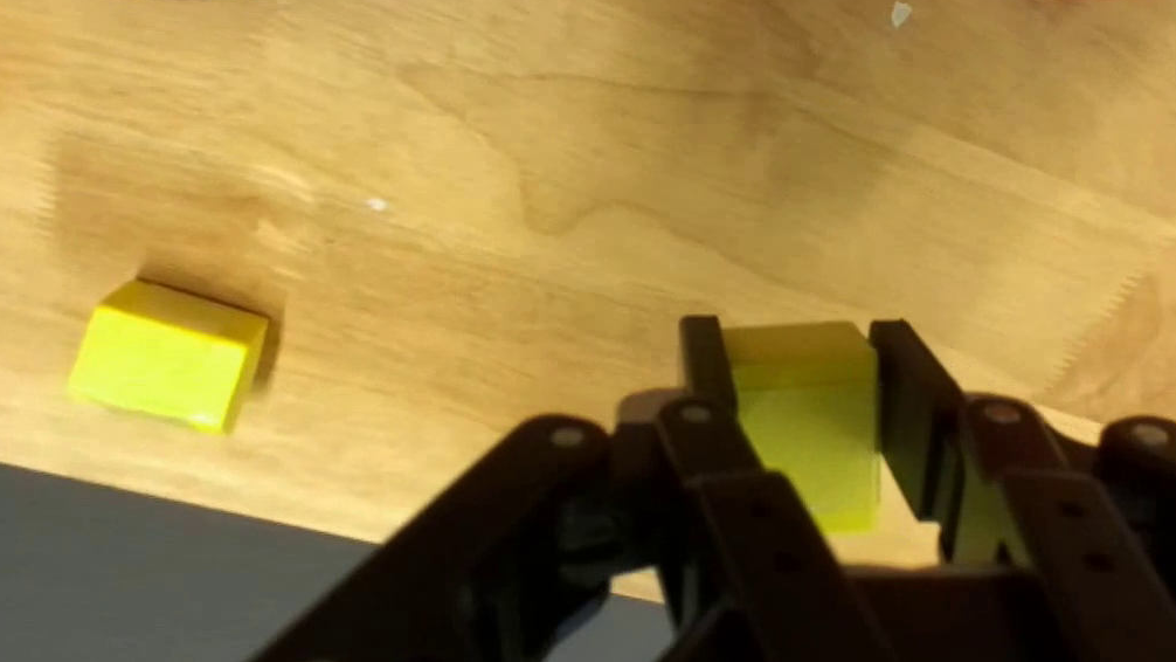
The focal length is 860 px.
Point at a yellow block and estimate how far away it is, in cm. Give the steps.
Pixel: (170, 350)
Opposite edges: (152, 415), (184, 294)
Apparent span = sqrt((184 - 152)^2 + (415 - 294)^2) = 125 px
Actual span ≈ 3.8 cm
Depth = focal length * actual span / apparent span = 860 * 3.8 / 125 = 26.1 cm
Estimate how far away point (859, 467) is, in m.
0.16
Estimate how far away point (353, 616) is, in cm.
8.6
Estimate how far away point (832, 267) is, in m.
0.27
